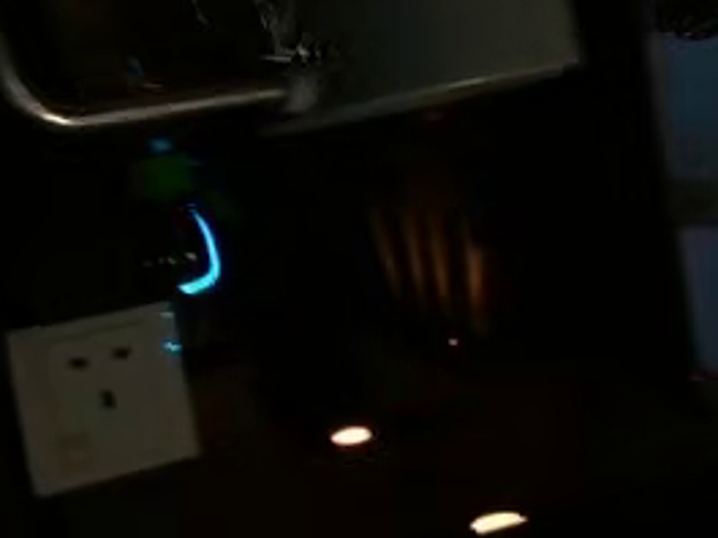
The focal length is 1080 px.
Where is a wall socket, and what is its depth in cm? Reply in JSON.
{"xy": [101, 392], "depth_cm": 52.9}
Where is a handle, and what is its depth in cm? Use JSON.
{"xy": [289, 93], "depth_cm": 37.5}
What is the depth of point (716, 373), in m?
0.518
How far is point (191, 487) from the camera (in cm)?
54.1
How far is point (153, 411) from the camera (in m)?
0.536
